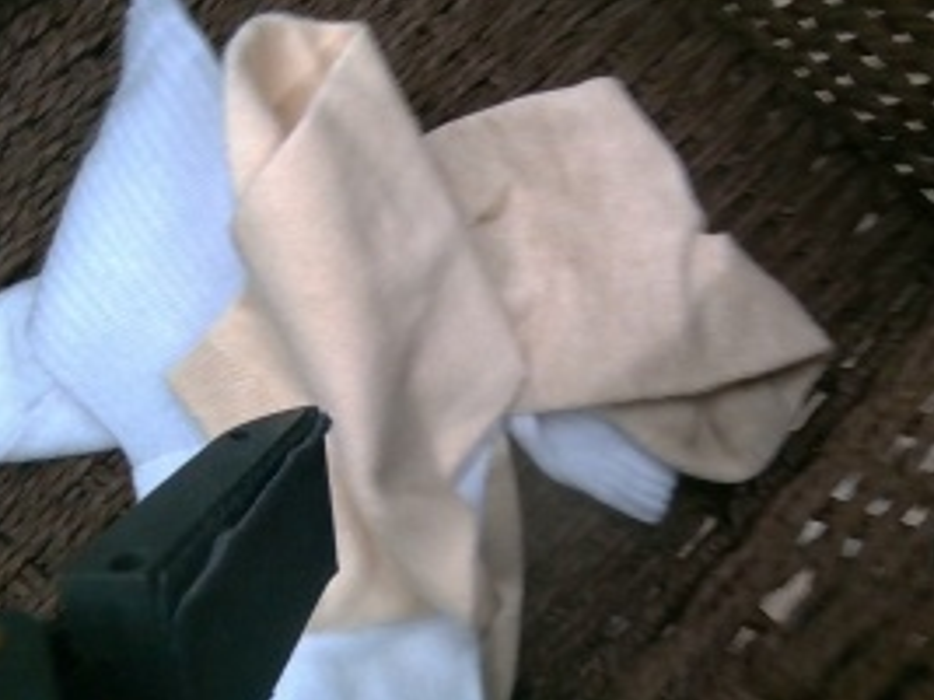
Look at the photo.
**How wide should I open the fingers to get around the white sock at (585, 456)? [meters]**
0.018

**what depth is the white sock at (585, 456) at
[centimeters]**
19.9

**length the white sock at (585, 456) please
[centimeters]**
4.6

